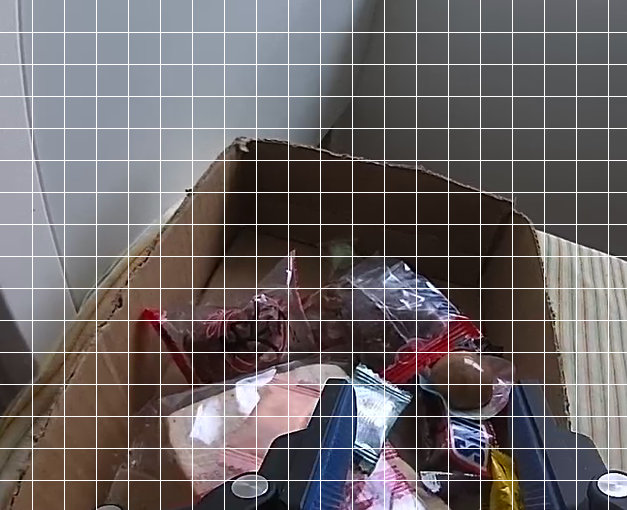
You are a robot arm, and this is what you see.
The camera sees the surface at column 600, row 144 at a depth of 656 millimetres.
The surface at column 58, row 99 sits 170 millimetres from the camera.
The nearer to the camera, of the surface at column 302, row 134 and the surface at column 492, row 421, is the surface at column 492, row 421.
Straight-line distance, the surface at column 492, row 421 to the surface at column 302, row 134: 436 millimetres.
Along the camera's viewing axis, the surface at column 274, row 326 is 200 millimetres out.
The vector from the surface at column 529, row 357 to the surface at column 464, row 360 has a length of 33 millimetres.
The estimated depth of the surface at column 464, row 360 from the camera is 191 millimetres.
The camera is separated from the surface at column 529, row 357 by 197 millimetres.
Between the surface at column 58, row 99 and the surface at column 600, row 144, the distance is 734 millimetres.
